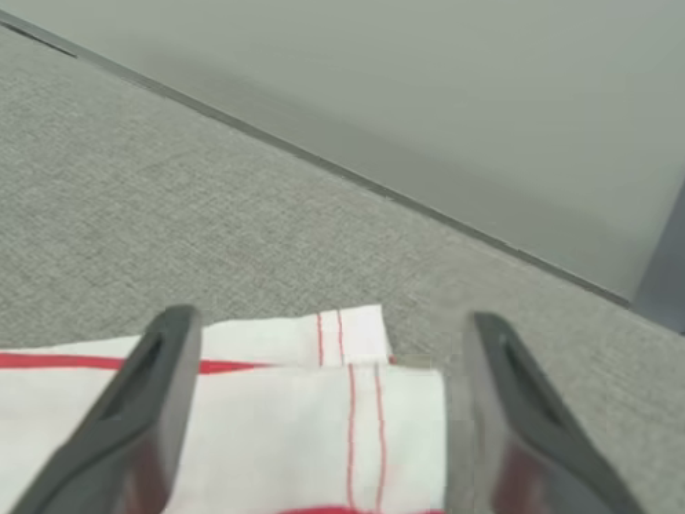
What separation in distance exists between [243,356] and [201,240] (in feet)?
0.20

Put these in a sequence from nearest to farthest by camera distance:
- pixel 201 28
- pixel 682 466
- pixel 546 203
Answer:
pixel 682 466, pixel 546 203, pixel 201 28

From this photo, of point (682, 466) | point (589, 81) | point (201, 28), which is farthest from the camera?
point (201, 28)

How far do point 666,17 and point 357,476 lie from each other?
331 mm

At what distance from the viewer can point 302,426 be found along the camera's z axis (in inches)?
6.33

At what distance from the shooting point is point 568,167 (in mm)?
469

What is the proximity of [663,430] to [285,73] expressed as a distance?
50.0cm

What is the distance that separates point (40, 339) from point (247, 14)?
458 mm

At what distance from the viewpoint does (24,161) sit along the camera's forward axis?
26.4 cm

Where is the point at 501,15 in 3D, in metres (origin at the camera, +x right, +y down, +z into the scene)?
(0.100, -0.153, 0.436)

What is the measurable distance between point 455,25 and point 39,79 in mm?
271

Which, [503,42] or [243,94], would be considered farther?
[243,94]

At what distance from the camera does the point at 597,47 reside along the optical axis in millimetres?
408

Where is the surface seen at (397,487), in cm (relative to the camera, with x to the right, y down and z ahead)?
(1.2, 5.2, 15.2)

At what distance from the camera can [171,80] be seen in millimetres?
733

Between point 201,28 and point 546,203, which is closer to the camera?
point 546,203

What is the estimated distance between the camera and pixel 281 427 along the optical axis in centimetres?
16.2

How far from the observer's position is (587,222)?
48.2 cm

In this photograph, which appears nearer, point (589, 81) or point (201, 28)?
point (589, 81)

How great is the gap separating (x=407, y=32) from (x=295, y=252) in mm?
317

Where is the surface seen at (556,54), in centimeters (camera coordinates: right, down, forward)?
(13.2, -12.6, 42.7)

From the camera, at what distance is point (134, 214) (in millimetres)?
240

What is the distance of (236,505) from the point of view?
15.2 centimetres
